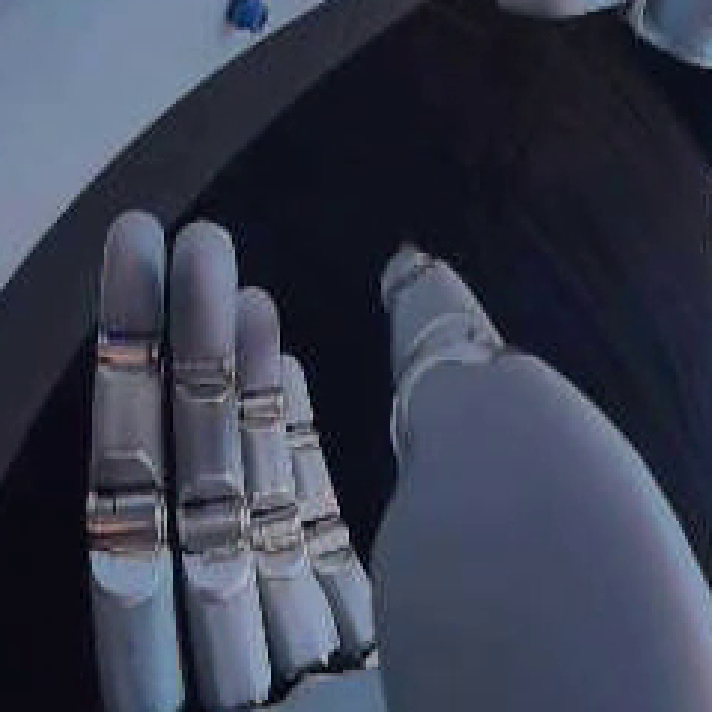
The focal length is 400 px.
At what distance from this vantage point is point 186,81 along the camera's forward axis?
0.762ft

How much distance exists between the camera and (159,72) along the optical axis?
204 millimetres

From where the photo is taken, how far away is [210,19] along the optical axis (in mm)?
212

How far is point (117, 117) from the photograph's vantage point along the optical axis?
194 millimetres

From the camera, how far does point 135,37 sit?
6.68 inches

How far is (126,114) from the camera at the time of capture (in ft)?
0.653
